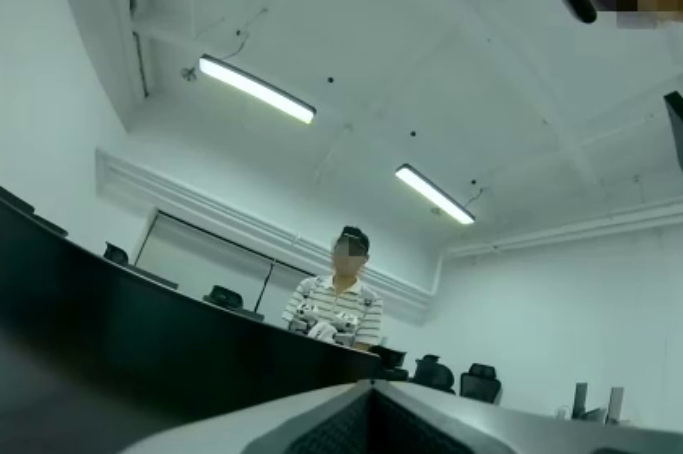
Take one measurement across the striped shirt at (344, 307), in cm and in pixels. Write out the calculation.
Physical size ≈ 48.1 cm
Edges: (293, 293), (379, 317)
Size in pixels = √((379 − 293)² + (317 − 293)²) = 89 px
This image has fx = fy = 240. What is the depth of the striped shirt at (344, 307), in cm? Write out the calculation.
Depth = focal length × physical size / size in pixels = 240 × 48.1 / 89 = 129.7 cm
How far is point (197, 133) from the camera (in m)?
2.800
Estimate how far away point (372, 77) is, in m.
2.072
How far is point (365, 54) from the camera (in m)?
1.857
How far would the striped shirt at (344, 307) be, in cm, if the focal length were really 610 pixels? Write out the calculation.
Depth = focal length × physical size / size in pixels = 610 × 48.1 / 89 = 329.7 cm
